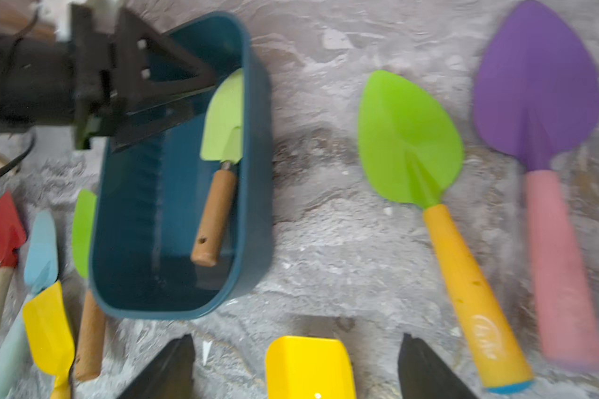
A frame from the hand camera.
Query: Is the purple trowel at pixel (544, 131) on the left or right of the gripper as seen in the photo?
Result: Right!
Query: Right or left: which way to slide the gripper toward the green trowel at pixel (426, 190)?
Result: I'm going with right.
Query: If the end effector travels 8 in straight along where it's pointed, does it stop short of the purple trowel at pixel (544, 131)? Yes or no?
Result: No
Query: Looking at this frame, how far are the fingertips from the yellow blade at pixel (312, 396)?
Result: 6.6 in from the fingertips.
Query: The green trowel at pixel (426, 190) — how far ahead of the fingertips along the approach axis?
Result: Approx. 5.5 in.
